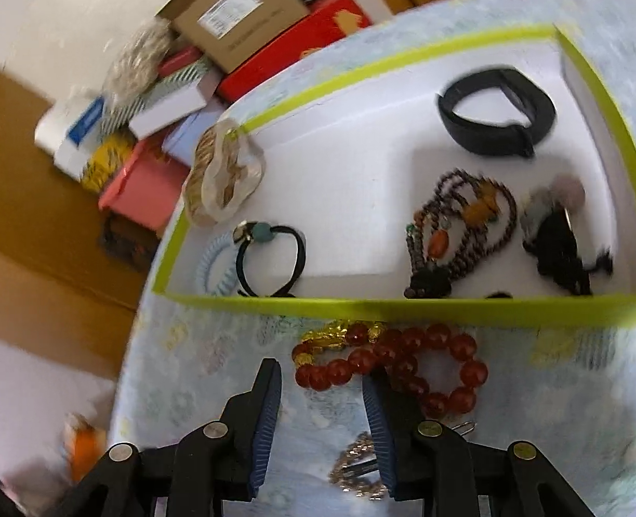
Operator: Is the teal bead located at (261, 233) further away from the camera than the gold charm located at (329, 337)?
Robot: Yes
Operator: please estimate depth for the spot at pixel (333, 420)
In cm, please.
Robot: 12.4 centimetres
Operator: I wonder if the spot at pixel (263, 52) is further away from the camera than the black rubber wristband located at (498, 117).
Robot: Yes
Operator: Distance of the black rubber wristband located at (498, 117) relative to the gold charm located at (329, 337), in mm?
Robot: 144 millimetres
